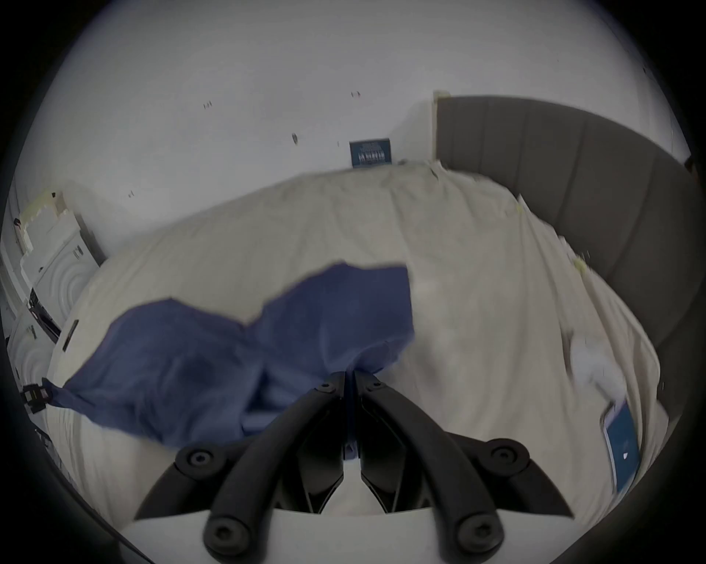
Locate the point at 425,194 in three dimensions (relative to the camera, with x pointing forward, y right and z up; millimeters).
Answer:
(467, 177, 216)

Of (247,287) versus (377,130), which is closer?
(247,287)

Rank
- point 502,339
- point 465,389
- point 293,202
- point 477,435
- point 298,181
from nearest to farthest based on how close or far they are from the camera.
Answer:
1. point 477,435
2. point 465,389
3. point 502,339
4. point 293,202
5. point 298,181

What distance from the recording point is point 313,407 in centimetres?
7.1

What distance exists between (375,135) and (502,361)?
92.9 cm

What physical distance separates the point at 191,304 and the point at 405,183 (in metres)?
0.601

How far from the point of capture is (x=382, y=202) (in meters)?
0.456

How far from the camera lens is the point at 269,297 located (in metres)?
0.290

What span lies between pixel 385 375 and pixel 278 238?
1.105 ft

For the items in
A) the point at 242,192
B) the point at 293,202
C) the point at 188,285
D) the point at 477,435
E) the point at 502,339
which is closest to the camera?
the point at 477,435

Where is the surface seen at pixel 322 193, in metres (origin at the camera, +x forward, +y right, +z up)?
(0.566, -0.090, 0.259)

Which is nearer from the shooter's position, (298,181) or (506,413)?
(506,413)

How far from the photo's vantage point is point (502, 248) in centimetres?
29.1

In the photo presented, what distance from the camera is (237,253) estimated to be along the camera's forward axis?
39.3cm

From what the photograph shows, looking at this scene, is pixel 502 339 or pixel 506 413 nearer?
pixel 506 413

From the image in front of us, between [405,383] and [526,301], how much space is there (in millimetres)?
196

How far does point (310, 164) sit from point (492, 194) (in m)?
0.723

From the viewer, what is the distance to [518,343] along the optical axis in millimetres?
186

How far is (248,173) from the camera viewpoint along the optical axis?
774mm

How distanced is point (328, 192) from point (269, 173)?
17.30 inches

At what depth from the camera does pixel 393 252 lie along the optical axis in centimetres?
32.1

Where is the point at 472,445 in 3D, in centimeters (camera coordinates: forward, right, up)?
(4.9, 4.1, -5.6)

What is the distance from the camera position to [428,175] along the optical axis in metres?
0.579
